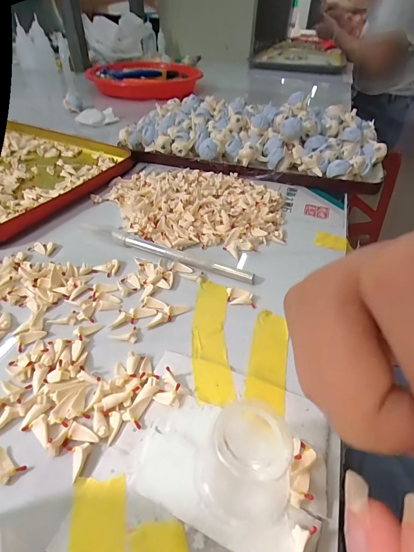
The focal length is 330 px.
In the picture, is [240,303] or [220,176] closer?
[240,303]

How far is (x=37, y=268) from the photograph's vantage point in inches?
9.09

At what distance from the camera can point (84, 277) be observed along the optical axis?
8.87 inches

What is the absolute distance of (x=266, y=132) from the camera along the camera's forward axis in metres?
0.382

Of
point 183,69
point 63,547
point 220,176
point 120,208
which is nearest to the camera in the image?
point 63,547

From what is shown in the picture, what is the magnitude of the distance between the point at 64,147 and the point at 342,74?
2.539 feet

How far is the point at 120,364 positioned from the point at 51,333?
0.048 m

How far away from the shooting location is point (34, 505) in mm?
129

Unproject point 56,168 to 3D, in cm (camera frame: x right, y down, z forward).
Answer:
(-16.9, -12.2, 36.8)

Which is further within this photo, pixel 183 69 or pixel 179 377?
pixel 183 69

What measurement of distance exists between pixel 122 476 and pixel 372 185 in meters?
0.325

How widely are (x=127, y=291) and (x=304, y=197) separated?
0.685 ft

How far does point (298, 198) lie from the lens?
0.325 metres

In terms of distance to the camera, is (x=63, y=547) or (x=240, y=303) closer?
(x=63, y=547)

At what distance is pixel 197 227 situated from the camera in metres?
0.273

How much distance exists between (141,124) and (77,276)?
0.259m

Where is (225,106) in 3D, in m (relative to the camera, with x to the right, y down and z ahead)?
(0.029, -0.259, 0.497)

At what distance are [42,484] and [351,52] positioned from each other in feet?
4.344

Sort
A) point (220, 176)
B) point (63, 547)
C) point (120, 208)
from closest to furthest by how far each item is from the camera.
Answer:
point (63, 547), point (120, 208), point (220, 176)

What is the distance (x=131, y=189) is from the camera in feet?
1.055

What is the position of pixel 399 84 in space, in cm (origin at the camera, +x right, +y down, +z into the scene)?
(63.6, -63.3, 107.9)

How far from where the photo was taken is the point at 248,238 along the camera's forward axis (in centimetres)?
26.4

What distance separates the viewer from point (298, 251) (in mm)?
263
